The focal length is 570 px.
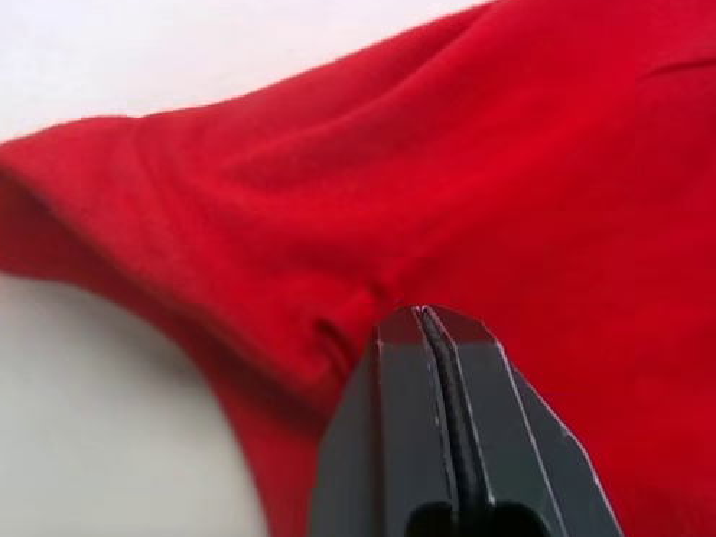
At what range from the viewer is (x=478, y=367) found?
0.227 feet

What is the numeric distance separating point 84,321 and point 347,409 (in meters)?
0.08

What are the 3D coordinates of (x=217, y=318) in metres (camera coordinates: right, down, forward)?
(-0.023, 0.008, 0.093)

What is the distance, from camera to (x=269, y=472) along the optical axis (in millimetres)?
91

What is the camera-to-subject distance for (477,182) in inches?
4.50

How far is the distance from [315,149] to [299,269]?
30mm

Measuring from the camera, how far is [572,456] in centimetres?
6.2

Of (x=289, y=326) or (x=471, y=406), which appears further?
(x=289, y=326)

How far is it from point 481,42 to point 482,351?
0.279ft

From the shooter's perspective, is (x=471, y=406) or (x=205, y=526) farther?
(x=205, y=526)

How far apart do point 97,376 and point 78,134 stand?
0.161ft

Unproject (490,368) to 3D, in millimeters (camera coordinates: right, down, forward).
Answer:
(16, 12, 69)

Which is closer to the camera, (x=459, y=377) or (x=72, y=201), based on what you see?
(x=459, y=377)

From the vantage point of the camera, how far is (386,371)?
0.07 m

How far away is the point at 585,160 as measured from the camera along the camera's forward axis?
116 millimetres

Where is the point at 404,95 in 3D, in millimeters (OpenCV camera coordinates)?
(10, -38, 125)

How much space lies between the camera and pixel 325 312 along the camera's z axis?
0.10 meters

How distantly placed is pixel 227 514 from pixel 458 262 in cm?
6.0

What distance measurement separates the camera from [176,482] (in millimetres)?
98

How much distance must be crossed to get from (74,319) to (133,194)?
34 mm

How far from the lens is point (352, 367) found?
0.312 ft
